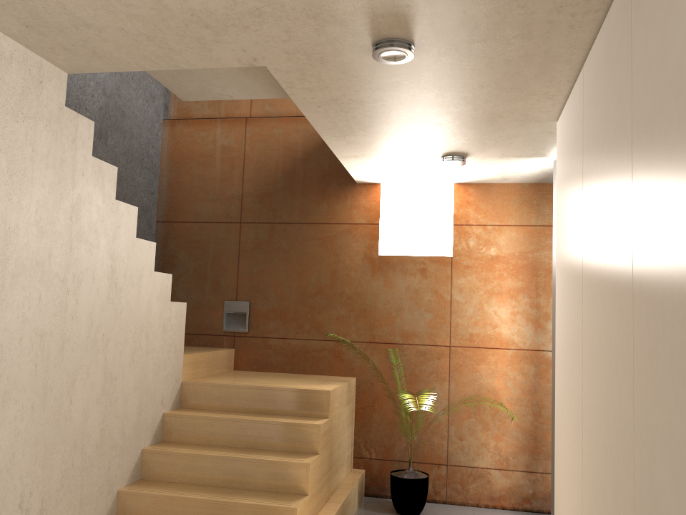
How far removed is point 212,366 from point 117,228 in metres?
1.73

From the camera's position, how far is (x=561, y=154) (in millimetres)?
3293

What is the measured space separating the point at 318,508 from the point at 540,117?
8.67 ft

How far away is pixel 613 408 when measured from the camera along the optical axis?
204 centimetres

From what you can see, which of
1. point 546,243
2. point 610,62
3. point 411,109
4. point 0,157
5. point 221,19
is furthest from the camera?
point 546,243

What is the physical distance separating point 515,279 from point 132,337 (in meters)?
2.90

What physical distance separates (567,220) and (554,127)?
0.80 metres

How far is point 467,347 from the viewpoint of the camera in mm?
5011

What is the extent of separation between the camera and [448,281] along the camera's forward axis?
200 inches

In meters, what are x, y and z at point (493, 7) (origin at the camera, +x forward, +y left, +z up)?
(2.26, -0.54, 0.89)

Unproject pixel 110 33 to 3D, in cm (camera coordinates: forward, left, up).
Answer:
(259, 95, 92)

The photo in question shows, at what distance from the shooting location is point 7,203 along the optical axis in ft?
8.78

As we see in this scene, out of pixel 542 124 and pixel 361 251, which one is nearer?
pixel 542 124

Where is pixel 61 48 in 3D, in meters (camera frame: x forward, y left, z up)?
(2.76, 1.23, 0.91)

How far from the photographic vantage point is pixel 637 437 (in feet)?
5.76

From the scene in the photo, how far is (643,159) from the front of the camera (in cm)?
174

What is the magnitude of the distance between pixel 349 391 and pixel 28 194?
2.83 m

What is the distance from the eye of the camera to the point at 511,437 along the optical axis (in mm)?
4885

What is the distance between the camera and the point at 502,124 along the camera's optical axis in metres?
3.59

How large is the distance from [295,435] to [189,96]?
2.30 m

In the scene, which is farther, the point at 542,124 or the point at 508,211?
the point at 508,211

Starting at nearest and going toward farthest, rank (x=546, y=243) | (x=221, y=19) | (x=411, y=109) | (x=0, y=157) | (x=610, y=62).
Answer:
(x=610, y=62) < (x=221, y=19) < (x=0, y=157) < (x=411, y=109) < (x=546, y=243)
